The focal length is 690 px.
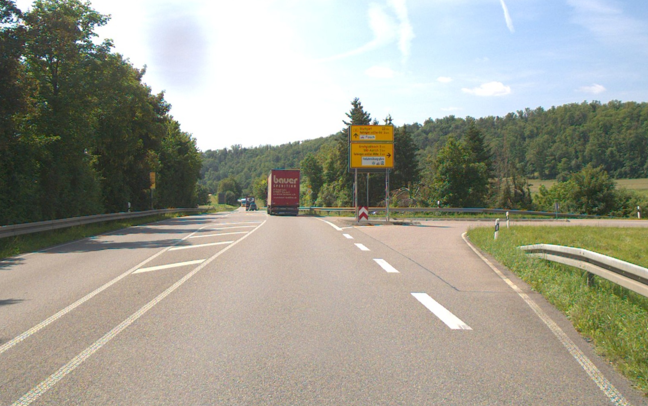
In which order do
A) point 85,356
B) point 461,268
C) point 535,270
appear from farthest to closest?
1. point 461,268
2. point 535,270
3. point 85,356

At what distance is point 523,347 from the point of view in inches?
283

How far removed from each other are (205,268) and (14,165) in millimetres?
15636

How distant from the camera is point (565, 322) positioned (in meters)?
8.55

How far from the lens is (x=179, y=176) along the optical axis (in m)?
76.0

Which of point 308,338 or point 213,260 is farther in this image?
point 213,260

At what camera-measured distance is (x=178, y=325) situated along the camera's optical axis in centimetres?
799

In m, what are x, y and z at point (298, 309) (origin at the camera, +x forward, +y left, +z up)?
(9.14, 0.34, -1.34)

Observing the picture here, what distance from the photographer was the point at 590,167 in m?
73.3

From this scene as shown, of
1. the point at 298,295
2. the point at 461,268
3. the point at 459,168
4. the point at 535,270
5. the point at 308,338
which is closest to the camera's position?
the point at 308,338

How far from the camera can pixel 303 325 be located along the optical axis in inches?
312

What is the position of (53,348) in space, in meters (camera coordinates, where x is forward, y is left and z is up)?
(6.82, 2.70, -1.38)

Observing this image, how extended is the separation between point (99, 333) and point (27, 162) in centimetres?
2196

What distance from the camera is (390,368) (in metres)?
6.17

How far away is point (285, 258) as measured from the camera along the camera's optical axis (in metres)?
16.5

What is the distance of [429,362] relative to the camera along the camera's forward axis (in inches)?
253

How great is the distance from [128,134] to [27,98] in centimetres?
1857

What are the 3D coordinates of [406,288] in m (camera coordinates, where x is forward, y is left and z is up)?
(11.40, -1.35, -1.33)

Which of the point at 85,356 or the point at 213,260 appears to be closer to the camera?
the point at 85,356

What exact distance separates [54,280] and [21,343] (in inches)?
233

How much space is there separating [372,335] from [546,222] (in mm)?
45537

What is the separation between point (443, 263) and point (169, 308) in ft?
27.9
